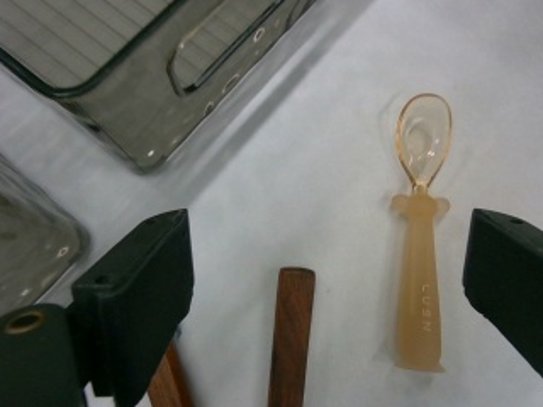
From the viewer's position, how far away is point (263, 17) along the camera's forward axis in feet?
0.550

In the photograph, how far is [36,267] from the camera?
14.6 cm

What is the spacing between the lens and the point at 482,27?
0.677 feet

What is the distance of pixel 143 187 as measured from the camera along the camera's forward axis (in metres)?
0.181

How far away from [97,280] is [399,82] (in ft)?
0.598

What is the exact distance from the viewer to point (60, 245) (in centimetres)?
15.2

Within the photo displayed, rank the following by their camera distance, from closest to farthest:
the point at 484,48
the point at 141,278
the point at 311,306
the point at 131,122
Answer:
1. the point at 141,278
2. the point at 131,122
3. the point at 311,306
4. the point at 484,48

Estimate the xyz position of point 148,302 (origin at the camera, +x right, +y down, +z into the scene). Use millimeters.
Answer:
(-24, 20, 74)

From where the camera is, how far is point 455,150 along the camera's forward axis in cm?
18.8

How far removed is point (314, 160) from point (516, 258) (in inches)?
4.70

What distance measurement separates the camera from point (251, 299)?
169 mm

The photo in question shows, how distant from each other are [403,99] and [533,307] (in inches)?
5.79

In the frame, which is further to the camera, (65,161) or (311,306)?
(65,161)

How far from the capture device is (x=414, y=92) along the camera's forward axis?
7.69 inches

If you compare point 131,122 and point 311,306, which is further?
point 311,306

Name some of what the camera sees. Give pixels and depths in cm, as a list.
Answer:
- spoon [419,255]: 16.3 cm

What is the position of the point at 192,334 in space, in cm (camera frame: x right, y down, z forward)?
(-3.4, 5.8, 16.5)

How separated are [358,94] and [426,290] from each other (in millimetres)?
107
